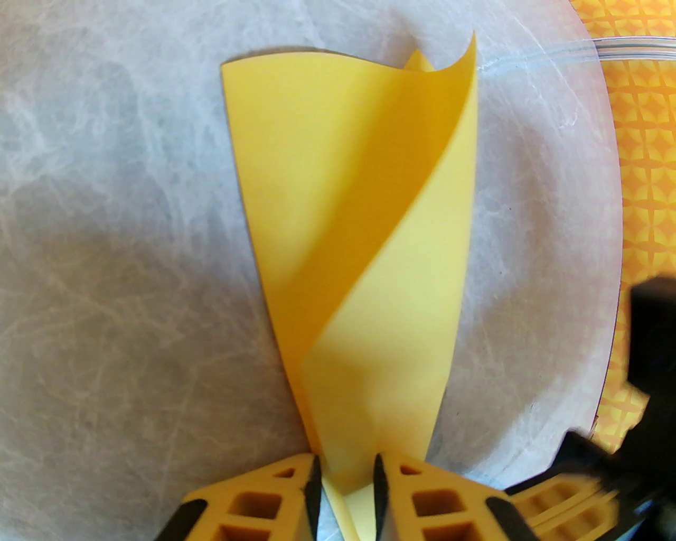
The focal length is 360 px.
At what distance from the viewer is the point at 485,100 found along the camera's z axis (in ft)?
0.41

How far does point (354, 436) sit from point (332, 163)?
68 millimetres

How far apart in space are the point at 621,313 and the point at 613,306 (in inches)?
5.55

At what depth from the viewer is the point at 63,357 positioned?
0.05m

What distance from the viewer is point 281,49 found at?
0.235 ft

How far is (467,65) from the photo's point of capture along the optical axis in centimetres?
8.7

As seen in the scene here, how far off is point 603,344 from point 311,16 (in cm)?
49.7

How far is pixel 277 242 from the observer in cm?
7.6

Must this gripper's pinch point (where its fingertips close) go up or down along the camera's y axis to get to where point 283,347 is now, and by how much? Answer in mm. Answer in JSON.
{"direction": "up", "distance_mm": 31}

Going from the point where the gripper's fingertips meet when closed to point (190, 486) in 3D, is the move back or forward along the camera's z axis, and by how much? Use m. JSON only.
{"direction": "back", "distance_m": 0.021}

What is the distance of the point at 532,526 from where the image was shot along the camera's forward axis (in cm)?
7.8

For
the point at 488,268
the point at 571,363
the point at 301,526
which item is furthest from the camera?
the point at 571,363

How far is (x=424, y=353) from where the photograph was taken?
91mm

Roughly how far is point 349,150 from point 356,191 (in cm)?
1.0

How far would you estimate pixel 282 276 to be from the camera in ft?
0.25

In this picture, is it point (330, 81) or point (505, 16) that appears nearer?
point (330, 81)

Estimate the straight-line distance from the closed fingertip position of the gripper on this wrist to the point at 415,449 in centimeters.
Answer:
3.0

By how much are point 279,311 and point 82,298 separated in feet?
0.14

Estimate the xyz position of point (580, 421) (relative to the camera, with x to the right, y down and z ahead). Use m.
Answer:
(0.326, 0.183, 0.357)

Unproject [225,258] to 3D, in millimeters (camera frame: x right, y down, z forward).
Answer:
(-23, -5, 72)

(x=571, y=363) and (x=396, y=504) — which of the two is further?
(x=571, y=363)

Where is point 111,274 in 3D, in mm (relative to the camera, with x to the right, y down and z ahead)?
(-43, -2, 58)

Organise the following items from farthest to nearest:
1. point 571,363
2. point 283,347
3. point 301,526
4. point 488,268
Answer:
point 571,363, point 488,268, point 283,347, point 301,526

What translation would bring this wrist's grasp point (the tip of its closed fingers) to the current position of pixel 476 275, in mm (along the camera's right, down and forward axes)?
(59, -49, 37)

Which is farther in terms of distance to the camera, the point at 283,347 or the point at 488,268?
the point at 488,268

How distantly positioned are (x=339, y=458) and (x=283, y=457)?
1.5 centimetres

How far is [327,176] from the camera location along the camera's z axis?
3.06 inches
